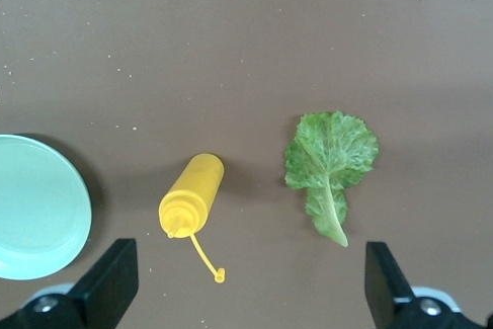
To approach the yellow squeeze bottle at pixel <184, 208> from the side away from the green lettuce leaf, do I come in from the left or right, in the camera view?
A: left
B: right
A
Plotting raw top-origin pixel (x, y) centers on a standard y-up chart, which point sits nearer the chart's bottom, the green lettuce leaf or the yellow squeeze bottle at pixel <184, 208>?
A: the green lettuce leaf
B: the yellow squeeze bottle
A
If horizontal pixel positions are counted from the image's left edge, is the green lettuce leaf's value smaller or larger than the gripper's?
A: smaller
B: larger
B
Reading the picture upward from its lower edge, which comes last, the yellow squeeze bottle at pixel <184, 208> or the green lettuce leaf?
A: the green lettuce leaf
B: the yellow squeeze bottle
A
